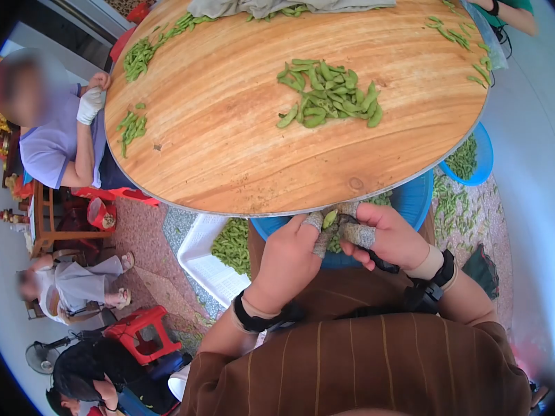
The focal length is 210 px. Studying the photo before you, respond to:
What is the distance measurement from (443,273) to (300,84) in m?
0.34

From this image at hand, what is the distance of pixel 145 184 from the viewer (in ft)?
1.21

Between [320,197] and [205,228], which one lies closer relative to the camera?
[320,197]

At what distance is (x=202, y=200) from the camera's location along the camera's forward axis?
333 millimetres

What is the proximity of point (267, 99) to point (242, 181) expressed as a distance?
14.0 cm

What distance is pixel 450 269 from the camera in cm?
19.8

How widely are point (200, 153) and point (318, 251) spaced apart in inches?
9.71

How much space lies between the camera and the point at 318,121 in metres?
0.28

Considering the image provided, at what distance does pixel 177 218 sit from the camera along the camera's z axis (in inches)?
49.15

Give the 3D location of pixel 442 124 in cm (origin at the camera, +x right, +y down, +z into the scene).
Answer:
(26.3, -13.3, 24.6)

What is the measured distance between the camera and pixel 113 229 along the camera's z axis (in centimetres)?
139.6

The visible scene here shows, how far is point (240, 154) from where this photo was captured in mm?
320

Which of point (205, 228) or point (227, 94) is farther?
point (205, 228)

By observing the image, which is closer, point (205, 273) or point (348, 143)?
point (348, 143)

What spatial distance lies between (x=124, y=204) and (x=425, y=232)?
6.058 feet

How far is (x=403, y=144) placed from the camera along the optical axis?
0.26 meters

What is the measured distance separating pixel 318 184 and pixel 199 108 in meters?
0.26

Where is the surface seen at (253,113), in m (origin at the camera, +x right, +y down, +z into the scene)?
(-0.039, -0.152, 0.320)

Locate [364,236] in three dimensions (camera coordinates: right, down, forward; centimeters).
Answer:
(9.9, 3.3, 22.9)

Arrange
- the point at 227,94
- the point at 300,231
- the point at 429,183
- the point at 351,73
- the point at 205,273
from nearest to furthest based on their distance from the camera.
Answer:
the point at 300,231, the point at 351,73, the point at 227,94, the point at 429,183, the point at 205,273

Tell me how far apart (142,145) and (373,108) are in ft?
1.45

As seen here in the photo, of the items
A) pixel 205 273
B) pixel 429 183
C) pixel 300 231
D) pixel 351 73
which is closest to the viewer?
pixel 300 231

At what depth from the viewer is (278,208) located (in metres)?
0.30
